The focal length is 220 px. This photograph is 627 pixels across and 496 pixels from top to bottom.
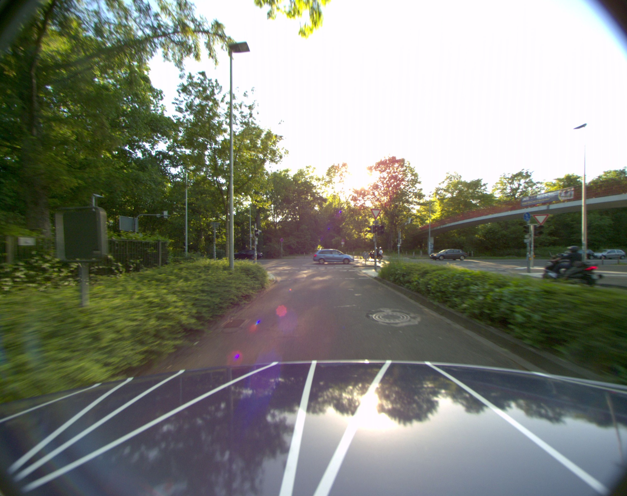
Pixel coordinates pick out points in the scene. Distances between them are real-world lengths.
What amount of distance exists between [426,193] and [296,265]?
106ft

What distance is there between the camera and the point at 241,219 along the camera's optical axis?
151 feet

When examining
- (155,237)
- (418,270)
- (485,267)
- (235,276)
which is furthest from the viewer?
(485,267)

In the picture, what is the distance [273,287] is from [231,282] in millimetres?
3690

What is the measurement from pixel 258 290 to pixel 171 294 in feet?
13.5

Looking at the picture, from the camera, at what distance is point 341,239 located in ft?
162

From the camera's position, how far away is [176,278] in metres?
5.71

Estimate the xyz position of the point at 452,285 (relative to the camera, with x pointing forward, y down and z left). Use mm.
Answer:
(5535, 873, -3456)

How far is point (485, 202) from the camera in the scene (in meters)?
45.4

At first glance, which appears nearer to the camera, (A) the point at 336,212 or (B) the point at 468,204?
(B) the point at 468,204

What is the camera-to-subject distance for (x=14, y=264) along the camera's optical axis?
568cm

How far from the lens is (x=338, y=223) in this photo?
5867cm

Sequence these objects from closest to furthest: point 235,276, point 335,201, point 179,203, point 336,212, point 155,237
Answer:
point 235,276 → point 155,237 → point 179,203 → point 336,212 → point 335,201

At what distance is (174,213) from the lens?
126 feet

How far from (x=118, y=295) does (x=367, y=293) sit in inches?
280

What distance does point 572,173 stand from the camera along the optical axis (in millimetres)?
42383

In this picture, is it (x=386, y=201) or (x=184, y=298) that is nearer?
(x=184, y=298)

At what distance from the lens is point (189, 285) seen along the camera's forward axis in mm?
5244

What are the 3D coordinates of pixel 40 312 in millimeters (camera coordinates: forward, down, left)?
(2995, 838, 3730)

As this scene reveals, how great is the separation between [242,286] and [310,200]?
49.9m

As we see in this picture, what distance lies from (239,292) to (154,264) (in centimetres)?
694

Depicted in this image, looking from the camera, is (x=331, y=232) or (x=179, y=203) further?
(x=331, y=232)

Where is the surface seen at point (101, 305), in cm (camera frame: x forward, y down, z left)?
(336, 84, 325)
